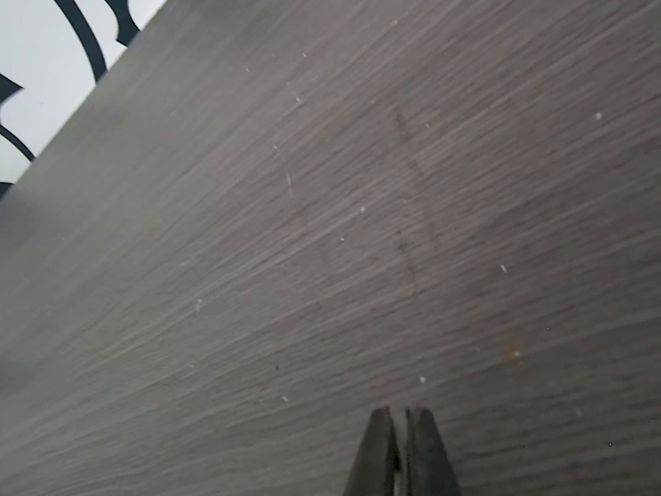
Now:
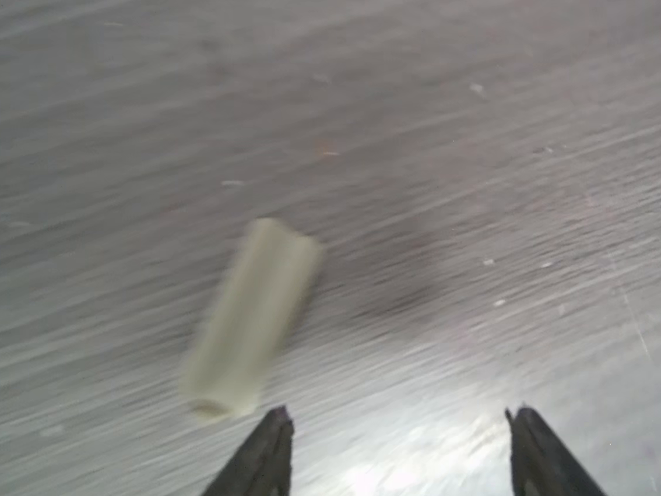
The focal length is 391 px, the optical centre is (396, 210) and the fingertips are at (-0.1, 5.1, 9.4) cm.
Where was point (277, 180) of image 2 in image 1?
[463, 380]
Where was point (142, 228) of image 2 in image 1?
[356, 415]
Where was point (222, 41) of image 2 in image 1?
[413, 241]
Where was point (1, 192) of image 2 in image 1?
[278, 372]
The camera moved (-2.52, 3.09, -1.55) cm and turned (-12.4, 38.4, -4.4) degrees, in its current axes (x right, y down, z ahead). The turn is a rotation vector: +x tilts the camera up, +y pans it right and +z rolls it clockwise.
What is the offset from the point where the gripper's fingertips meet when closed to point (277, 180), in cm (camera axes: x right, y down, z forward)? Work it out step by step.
Match in image 1: (463, 380)
Lens distortion: small, but non-square pixels can throw off triangulation
Depth by eye ~ 13.2 cm
Right of the camera = (x - centre x) * depth / focal length = (277 - 396) * 13.2 / 391 = -4.0 cm
Down from the camera = (y - centre y) * depth / focal length = (180 - 210) * 13.2 / 391 = -1.0 cm
Offset = (right, down, depth) - fingertips = (-4.0, -1.0, 13.2) - (-0.1, 5.1, 9.4) = (-3.9, -6.1, 3.8) cm
Between the fingers? no
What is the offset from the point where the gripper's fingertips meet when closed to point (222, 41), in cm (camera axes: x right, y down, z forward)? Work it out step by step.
Match in image 1: (413, 241)
Lens distortion: small
With the camera's turn undone = (413, 241) rotated by (12.4, -38.4, 4.4) degrees = (111, 139)
Shift in x = 111 - 222 = -111 px
Pixels from centre = 111 - 396 = -285 px
Depth = (focal length * move right - pixels from centre * move ahead) / shift = (391 * (-2.52) - (-285) * (-1.55)) / (-111) = (-985.32 - 441.75) / (-111) = -1427.07 / (-111) = 12.9 cm
Right of the camera ~ -5.8 cm
Down from the camera ~ -5.2 cm
Offset = (right, down, depth) - fingertips = (-5.8, -5.2, 12.9) - (-0.1, 5.1, 9.4) = (-5.7, -10.3, 3.5) cm
Between the fingers? no
